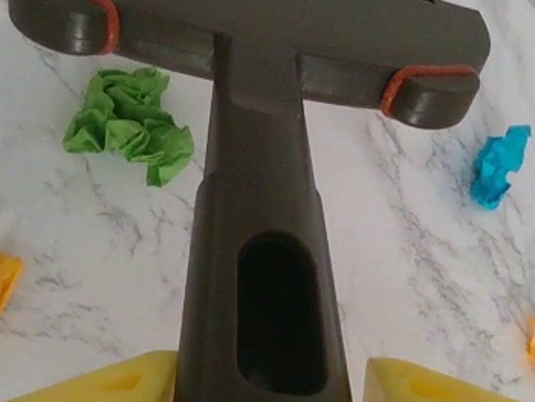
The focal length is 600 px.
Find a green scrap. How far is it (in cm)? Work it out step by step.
Location: (123, 118)
Endpoints: (84, 99), (193, 143)
Apparent size = √((193 − 84)² + (143 − 99)²) = 118 px
True size ≈ 5.2 cm
Distance from the camera = focal length × true size / apparent size = 600 × 5.2 / 118 = 26.4 cm
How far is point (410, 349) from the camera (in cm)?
37.0
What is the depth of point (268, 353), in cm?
8.3
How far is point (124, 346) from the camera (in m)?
0.282
